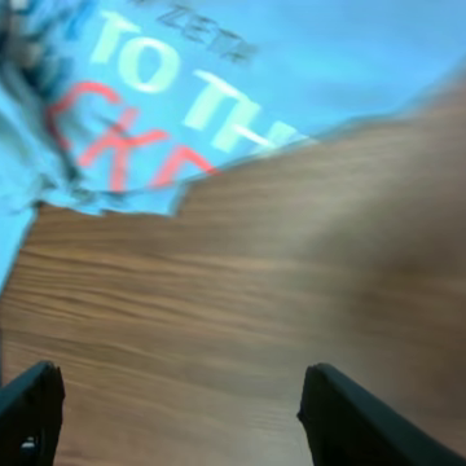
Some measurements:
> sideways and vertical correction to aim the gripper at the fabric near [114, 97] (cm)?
4.7 to the left, 3.6 up
